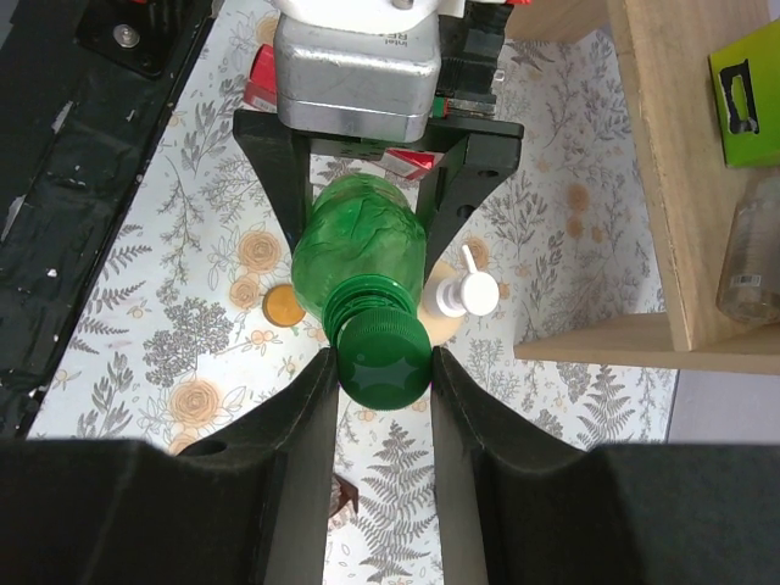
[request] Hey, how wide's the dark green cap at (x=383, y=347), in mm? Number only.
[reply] 26
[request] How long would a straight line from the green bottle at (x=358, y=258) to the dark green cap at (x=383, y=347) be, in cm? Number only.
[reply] 5.4
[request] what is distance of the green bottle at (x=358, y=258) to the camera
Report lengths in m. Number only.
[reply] 0.179
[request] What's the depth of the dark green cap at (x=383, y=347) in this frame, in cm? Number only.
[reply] 13.4
